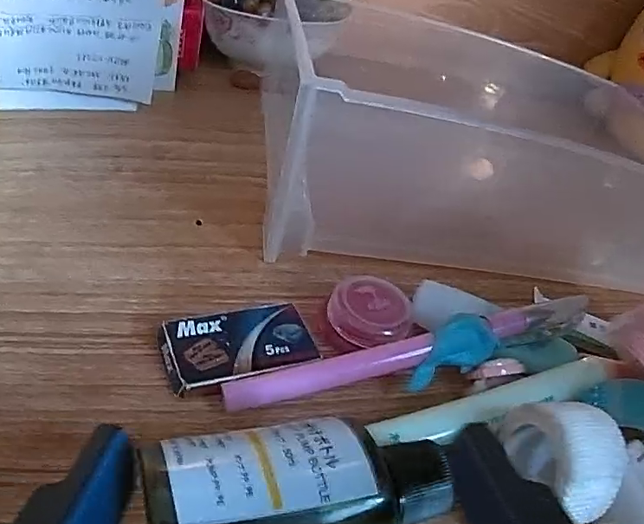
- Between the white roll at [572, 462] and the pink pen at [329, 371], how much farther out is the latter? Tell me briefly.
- By about 1.6 inches.
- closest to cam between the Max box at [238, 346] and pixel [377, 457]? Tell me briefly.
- Pixel [377, 457], I think.
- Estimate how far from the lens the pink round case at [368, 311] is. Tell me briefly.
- Looks like 7.3 inches.
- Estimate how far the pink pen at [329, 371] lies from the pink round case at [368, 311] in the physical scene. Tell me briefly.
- 1.1 inches or so.
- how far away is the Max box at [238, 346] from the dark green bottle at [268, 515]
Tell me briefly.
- roughly 3.1 inches
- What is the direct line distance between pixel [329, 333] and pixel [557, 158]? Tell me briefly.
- It's about 4.4 inches.
